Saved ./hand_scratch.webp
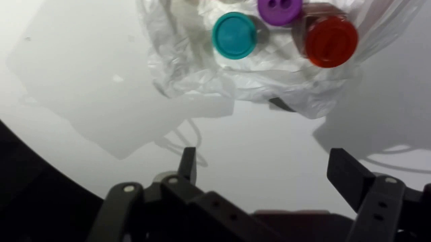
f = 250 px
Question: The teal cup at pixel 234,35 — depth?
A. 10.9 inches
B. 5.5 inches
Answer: A

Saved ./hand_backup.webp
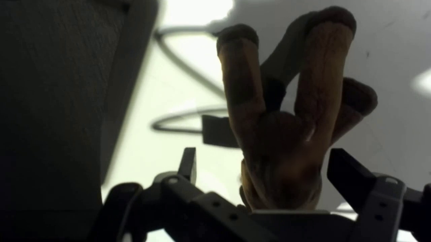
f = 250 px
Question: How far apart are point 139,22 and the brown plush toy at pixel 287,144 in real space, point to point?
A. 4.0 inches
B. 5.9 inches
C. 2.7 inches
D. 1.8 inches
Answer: B

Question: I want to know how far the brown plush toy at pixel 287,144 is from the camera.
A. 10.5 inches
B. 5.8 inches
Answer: B

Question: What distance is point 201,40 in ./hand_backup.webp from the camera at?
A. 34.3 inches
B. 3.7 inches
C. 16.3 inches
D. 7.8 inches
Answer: D

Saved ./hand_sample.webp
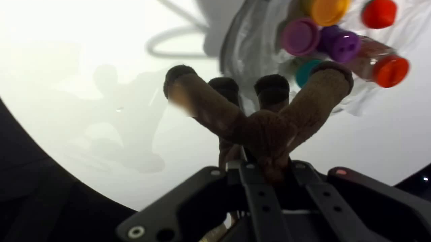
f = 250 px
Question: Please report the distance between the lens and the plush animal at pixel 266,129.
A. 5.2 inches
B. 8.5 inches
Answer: A

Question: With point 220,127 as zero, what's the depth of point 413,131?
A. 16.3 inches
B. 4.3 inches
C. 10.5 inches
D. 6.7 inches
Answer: A

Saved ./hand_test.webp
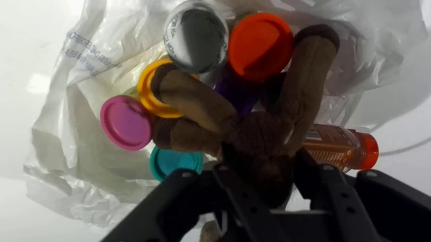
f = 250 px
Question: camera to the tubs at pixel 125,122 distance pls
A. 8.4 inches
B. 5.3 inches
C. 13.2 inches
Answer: A

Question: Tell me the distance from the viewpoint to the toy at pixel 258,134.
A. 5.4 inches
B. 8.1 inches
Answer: A

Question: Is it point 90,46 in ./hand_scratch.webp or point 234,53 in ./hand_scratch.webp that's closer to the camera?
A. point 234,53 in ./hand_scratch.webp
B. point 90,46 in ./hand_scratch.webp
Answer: A

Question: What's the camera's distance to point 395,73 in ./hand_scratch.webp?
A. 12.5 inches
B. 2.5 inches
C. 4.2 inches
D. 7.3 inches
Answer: A

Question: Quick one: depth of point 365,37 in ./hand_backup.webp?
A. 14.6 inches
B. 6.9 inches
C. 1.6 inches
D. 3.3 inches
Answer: B

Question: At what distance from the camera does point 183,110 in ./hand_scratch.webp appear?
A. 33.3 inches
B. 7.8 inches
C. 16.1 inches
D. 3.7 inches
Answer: C

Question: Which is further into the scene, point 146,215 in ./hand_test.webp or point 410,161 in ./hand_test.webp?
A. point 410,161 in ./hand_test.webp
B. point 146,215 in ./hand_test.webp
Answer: A

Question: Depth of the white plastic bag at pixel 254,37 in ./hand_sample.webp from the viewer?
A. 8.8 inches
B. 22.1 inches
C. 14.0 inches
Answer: C

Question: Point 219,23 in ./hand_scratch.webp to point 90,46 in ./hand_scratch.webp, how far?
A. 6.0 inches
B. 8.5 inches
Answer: B

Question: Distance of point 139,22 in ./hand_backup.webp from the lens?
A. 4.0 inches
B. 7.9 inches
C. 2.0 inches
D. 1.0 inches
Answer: B

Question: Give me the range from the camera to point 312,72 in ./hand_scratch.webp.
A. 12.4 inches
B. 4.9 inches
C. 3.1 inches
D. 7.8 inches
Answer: A

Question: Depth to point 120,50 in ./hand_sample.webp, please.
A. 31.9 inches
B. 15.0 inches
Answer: B

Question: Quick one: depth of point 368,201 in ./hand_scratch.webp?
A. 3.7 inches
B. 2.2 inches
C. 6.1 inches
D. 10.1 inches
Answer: A

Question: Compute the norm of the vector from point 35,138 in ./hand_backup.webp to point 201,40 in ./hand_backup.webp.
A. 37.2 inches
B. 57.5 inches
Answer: B

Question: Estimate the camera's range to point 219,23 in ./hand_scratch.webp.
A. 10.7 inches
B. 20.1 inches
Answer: A

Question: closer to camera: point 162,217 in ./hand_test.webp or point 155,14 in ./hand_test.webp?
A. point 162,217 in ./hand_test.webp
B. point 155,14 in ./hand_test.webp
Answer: A

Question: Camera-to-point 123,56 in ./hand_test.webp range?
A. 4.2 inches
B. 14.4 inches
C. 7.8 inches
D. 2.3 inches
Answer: C

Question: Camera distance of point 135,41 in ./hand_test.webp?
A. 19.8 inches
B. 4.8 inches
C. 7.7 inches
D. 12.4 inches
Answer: C

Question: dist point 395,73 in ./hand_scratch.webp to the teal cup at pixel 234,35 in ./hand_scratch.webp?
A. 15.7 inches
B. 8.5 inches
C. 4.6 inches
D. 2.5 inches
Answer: B

